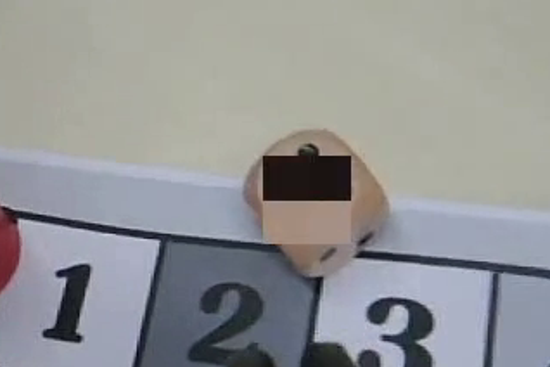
- Any idea how wide the die at (317, 201) is?
- 3.5 cm
- How far back from the lens is the die at (317, 201)?
- 20.8 cm
